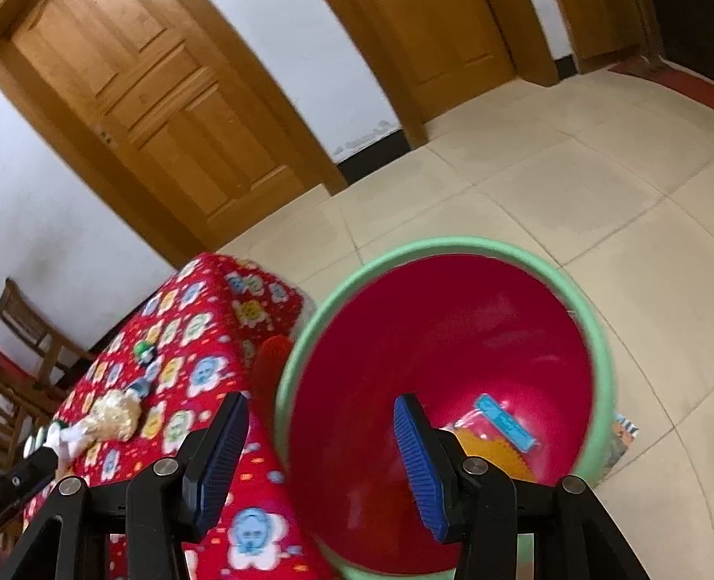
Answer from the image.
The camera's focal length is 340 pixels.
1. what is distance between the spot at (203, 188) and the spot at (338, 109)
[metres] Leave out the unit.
0.802
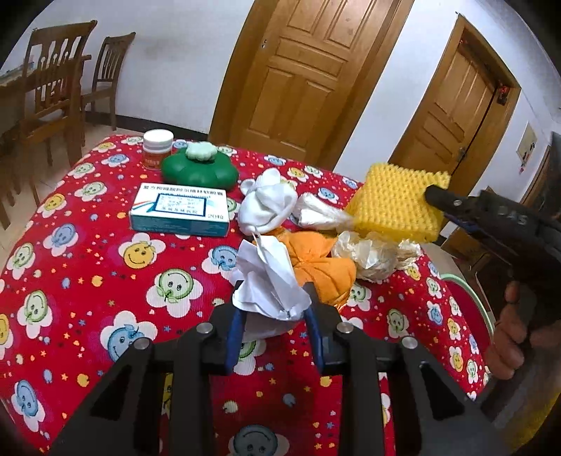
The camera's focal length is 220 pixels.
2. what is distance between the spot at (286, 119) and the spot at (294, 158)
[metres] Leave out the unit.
0.331
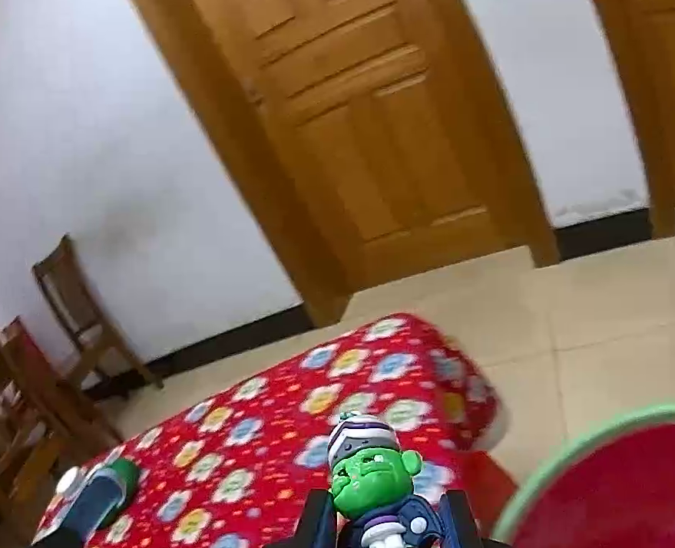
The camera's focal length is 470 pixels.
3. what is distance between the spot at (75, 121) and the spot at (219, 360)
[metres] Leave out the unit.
1.287
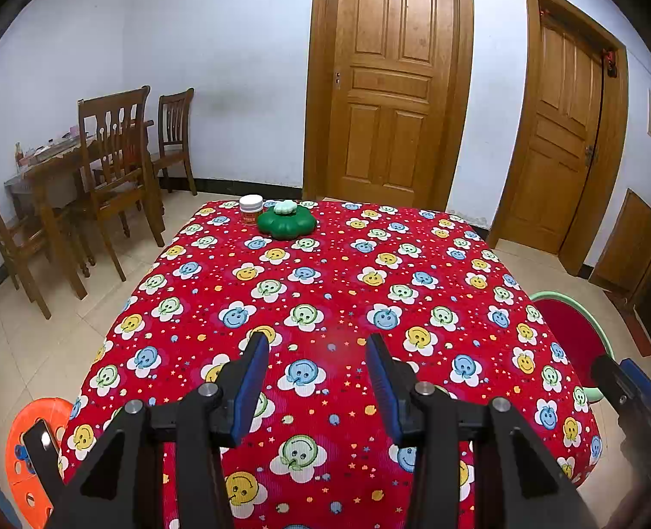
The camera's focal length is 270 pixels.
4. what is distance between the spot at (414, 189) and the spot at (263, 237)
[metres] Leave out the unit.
1.615
